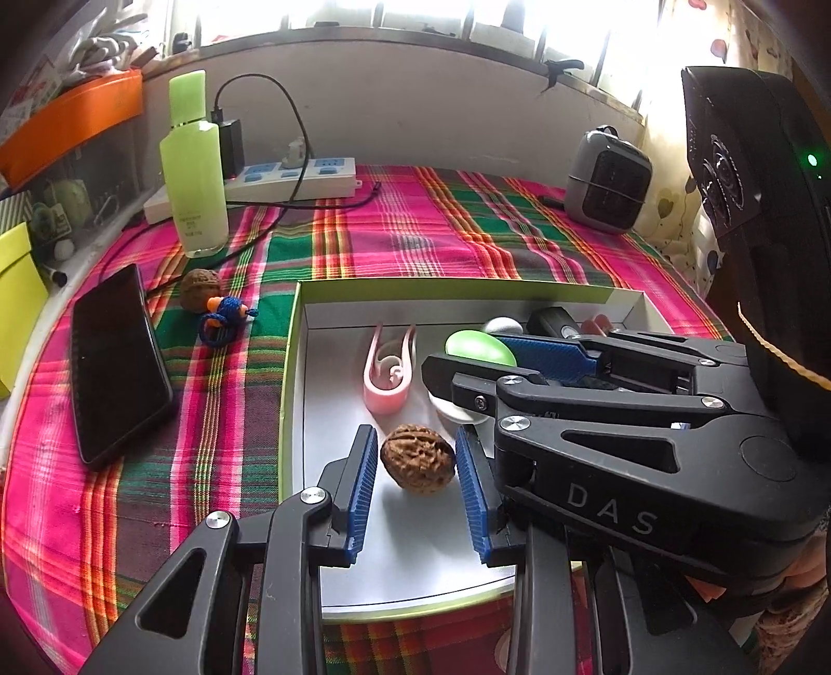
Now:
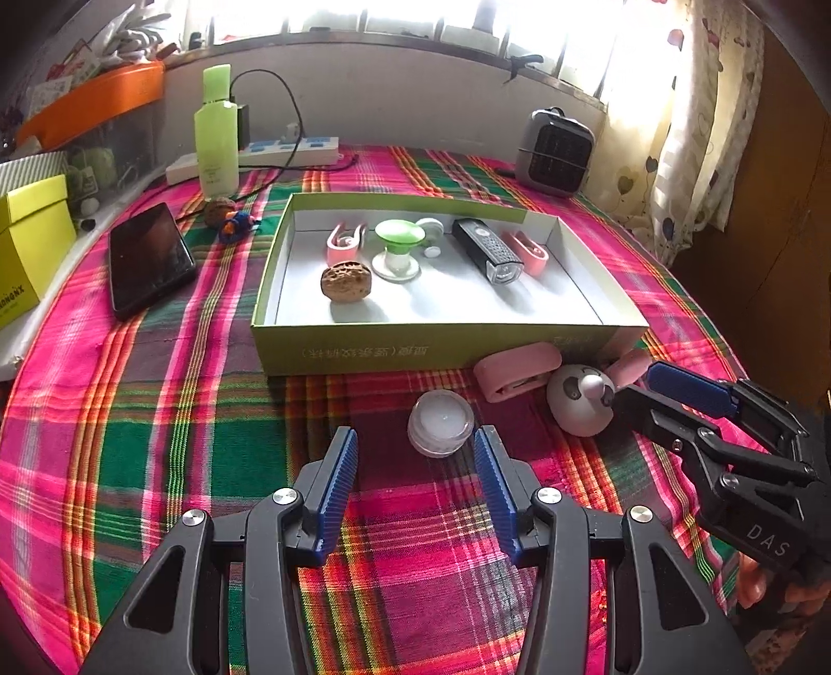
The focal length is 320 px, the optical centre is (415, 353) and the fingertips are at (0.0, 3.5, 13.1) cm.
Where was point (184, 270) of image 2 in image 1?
[160, 405]
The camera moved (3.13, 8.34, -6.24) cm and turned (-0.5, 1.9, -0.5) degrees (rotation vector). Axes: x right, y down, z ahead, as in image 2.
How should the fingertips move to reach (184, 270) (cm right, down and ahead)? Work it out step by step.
Match in image 1: (160, 405)
Lens distortion: too large to triangulate
Estimated depth ≈ 18.0 cm
Right of the camera ≈ -16.5 cm
Down from the camera ≈ -5.9 cm
From the fingertips = (right, down, depth) - fingertips = (-16.5, -5.9, 18.0) - (0.0, 3.5, 13.1) = (-16.5, -9.4, 4.9) cm
If I closed now, would that point be between the fingertips? no
